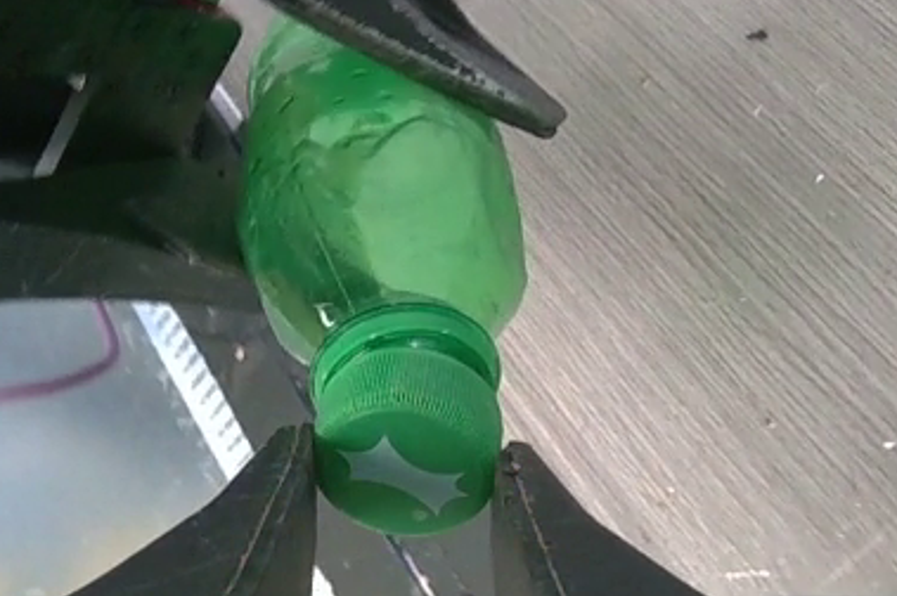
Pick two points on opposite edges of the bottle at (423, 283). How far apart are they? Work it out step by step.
Actual size ≈ 5.4 cm
Opposite edges: (250, 270), (521, 291)
Apparent size = sqrt((521 - 250)^2 + (291 - 270)^2) = 272 px
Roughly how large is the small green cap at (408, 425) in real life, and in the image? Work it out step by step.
Actual size ≈ 3.6 cm
Opposite edges: (401, 305), (415, 532)
Apparent size = sqrt((415 - 401)^2 + (532 - 305)^2) = 227 px
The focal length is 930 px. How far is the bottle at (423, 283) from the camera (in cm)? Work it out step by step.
Distance from the camera = focal length * actual size / apparent size = 930 * 5.4 / 272 = 18.5 cm
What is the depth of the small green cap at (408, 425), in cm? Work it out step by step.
Distance from the camera = focal length * actual size / apparent size = 930 * 3.6 / 227 = 14.7 cm
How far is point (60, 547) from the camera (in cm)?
56.1
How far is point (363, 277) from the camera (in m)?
0.17
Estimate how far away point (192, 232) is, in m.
0.21
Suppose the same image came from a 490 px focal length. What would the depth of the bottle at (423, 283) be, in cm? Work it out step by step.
Distance from the camera = focal length * actual size / apparent size = 490 * 5.4 / 272 = 9.7 cm
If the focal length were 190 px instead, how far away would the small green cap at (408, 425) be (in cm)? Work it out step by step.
Distance from the camera = focal length * actual size / apparent size = 190 * 3.6 / 227 = 3.0 cm
